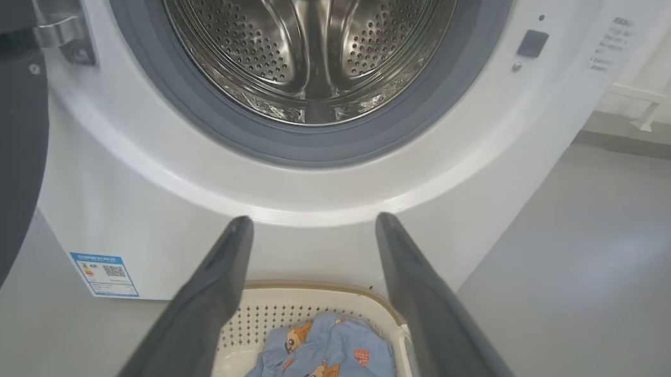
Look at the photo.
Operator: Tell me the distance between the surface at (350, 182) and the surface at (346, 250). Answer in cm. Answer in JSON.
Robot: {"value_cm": 10.6}
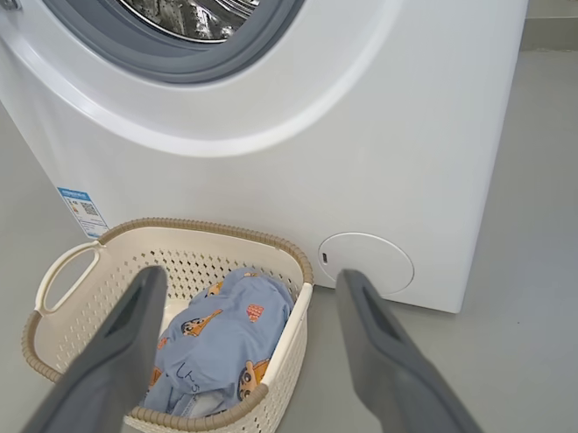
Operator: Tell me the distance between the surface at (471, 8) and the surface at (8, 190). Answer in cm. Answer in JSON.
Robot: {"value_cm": 96.3}
